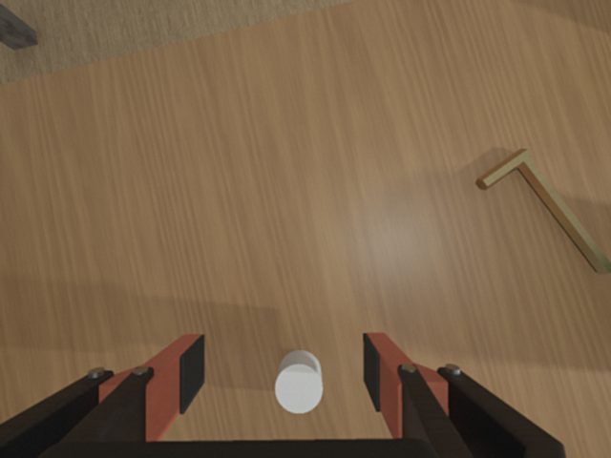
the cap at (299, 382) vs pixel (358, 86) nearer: the cap at (299, 382)
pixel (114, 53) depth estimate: 46 in
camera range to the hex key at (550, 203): 6 in
